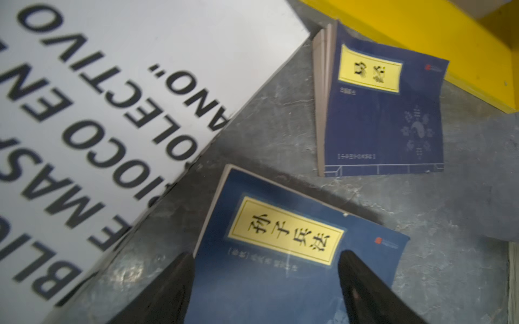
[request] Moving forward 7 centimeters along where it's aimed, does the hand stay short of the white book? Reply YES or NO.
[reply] NO
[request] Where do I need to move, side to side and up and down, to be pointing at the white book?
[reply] Left by 7 centimeters, up by 8 centimeters
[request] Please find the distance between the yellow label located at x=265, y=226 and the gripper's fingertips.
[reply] Around 4 centimeters
